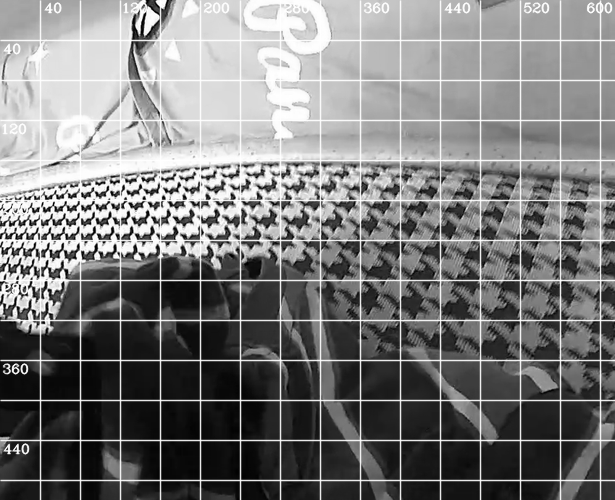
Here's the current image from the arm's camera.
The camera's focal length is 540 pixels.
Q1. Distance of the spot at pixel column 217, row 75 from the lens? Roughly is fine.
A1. 0.49 meters

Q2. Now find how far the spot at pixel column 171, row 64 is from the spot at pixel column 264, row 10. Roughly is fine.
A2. 0.11 meters

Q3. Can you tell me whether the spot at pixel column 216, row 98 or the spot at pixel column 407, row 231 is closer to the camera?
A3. The spot at pixel column 407, row 231

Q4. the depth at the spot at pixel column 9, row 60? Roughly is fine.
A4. 0.65 meters

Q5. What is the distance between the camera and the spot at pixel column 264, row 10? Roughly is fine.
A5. 0.45 meters

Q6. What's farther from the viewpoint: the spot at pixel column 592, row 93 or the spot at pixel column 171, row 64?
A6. The spot at pixel column 171, row 64

